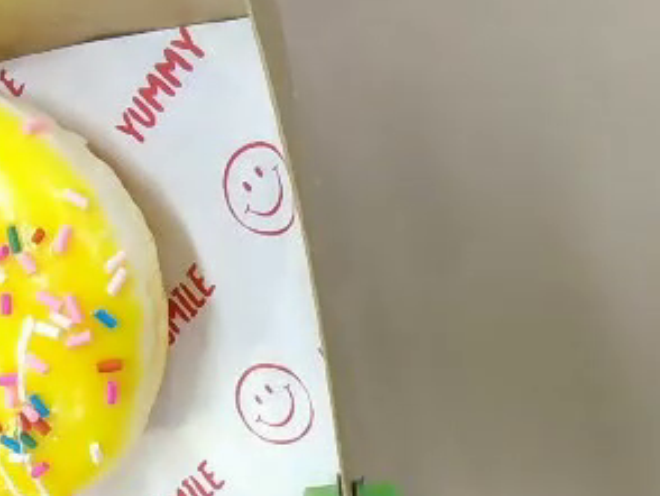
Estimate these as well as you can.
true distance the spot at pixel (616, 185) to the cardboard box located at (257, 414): 27.1 centimeters.
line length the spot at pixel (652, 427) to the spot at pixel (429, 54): 22.1 centimeters.
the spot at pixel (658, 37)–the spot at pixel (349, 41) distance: 16.2 centimeters.
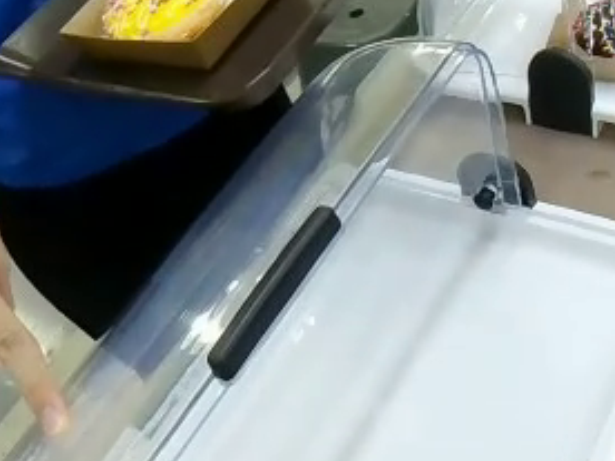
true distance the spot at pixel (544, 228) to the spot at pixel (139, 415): 33.0 centimeters.
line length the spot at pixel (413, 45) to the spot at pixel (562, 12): 29.5 centimeters.
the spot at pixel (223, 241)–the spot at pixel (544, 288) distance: 24.9 centimeters.
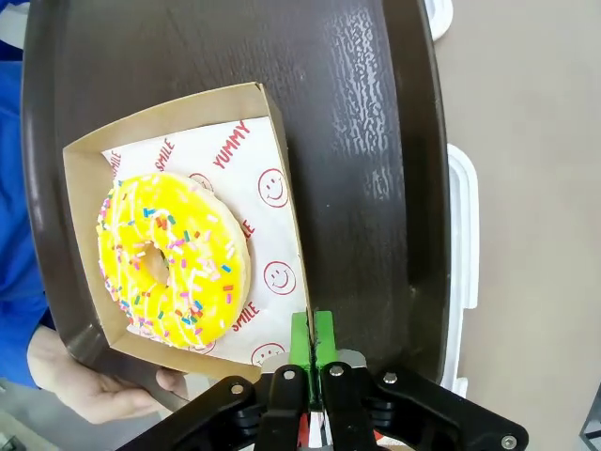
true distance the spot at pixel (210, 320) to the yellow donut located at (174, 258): 3.3 centimeters.
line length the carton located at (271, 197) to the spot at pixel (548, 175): 34.0 centimeters.
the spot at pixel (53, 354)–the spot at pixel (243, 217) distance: 22.7 centimeters.
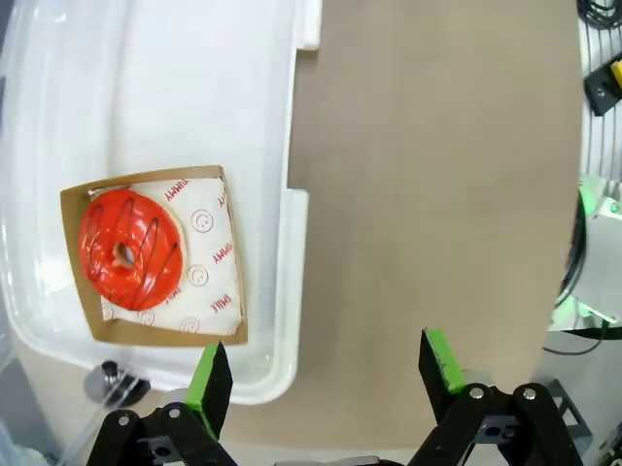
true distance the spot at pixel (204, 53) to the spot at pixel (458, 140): 20.8 centimeters.
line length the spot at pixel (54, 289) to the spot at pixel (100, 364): 8.9 centimeters.
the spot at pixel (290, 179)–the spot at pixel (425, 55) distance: 14.5 centimeters.
